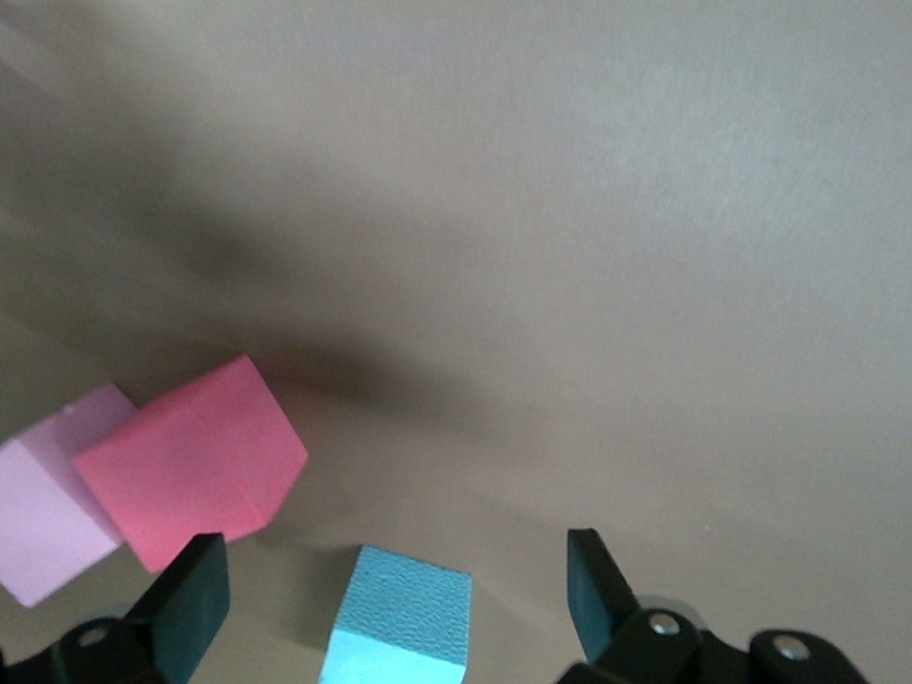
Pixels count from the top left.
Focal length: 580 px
Say whether the sky blue block at (399, 612) is less than 6 cm from the pincer tips. Format: JSON
Answer: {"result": false}
